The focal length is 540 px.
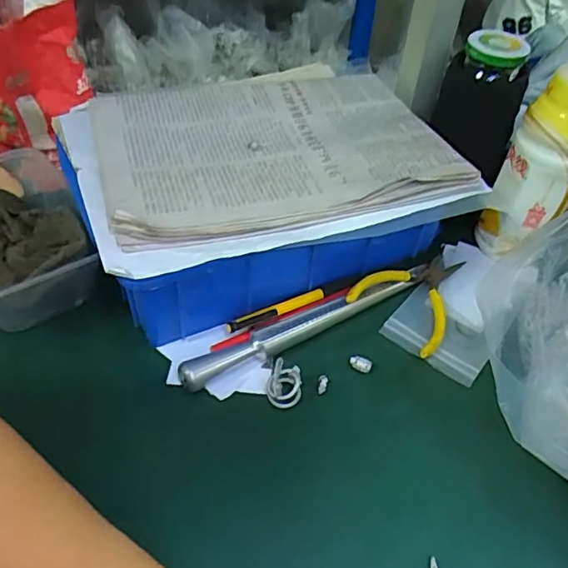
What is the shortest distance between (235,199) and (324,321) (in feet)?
0.391

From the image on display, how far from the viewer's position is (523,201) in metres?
0.444

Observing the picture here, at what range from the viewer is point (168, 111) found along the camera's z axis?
1.484 ft

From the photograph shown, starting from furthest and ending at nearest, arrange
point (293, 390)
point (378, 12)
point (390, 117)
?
point (378, 12) > point (390, 117) > point (293, 390)

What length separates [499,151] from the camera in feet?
1.571

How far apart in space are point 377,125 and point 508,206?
129 mm

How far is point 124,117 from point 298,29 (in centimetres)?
159.5

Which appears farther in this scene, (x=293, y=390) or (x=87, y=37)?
(x=87, y=37)

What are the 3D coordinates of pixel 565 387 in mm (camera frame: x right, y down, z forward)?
(190, 70, 363)

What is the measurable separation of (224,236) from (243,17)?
1.754 m

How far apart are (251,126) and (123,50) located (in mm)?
1926

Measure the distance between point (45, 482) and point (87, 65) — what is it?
7.696 feet

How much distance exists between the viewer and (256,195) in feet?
1.293

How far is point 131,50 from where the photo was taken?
6.891ft

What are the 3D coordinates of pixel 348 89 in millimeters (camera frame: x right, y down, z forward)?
(60, -180, 499)

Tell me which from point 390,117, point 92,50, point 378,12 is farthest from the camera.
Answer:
point 92,50

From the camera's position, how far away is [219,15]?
183.6 centimetres

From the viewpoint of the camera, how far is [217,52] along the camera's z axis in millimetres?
1976

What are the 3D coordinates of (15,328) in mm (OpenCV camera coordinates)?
(-211, 35, 423)

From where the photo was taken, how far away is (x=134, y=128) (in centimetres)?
43.2

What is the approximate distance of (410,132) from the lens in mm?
452

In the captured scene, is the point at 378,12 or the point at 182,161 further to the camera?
the point at 378,12

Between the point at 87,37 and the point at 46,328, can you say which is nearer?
the point at 46,328
